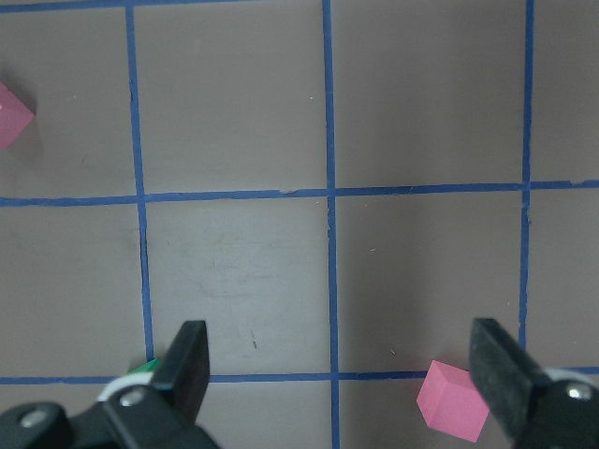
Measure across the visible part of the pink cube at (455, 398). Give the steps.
Actual span ≈ 7.9 cm
Opposite edges: (444, 431), (465, 370)
Span in the image = sqrt((465 - 444)^2 + (431 - 370)^2) = 65 px
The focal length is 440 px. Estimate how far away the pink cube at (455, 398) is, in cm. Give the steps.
Depth = focal length * actual span / span in the image = 440 * 7.9 / 65 = 53.5 cm
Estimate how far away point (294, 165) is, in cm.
53.8
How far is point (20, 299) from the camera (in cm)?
56.0
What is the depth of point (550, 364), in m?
0.557
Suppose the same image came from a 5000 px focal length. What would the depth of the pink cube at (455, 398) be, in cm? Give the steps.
Depth = focal length * actual span / span in the image = 5000 * 7.9 / 65 = 607.7 cm
